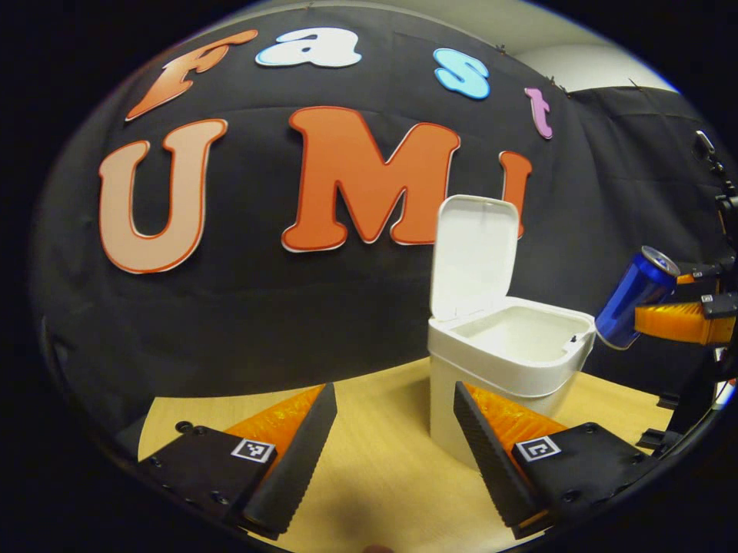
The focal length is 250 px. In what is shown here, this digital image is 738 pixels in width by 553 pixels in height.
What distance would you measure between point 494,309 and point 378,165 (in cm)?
38.4

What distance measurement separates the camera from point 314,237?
458mm

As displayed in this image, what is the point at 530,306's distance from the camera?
35.1 centimetres

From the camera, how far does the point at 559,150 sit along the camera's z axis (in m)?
0.617

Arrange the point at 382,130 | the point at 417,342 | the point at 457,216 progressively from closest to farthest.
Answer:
the point at 457,216 → the point at 382,130 → the point at 417,342

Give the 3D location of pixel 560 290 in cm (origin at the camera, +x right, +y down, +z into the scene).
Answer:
(73.1, 5.9, 73.4)

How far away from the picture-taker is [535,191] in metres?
0.640

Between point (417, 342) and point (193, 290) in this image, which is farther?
point (417, 342)

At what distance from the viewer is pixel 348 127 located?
1.343 ft

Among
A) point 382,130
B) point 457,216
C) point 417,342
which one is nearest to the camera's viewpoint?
point 457,216

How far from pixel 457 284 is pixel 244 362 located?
0.471 m

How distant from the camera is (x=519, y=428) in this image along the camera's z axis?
73 millimetres

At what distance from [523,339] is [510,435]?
1.171 feet

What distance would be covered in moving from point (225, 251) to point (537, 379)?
0.507m

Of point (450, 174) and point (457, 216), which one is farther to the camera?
point (450, 174)

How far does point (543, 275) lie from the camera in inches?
27.19

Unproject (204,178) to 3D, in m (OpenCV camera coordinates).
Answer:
(-0.308, -0.202, 0.343)

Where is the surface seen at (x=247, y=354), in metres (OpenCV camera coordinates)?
(-0.267, 0.188, 0.465)

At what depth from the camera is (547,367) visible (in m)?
0.166

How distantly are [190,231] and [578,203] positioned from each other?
118.6 centimetres

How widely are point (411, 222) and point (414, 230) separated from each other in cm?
2.3

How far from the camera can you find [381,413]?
47.7 cm
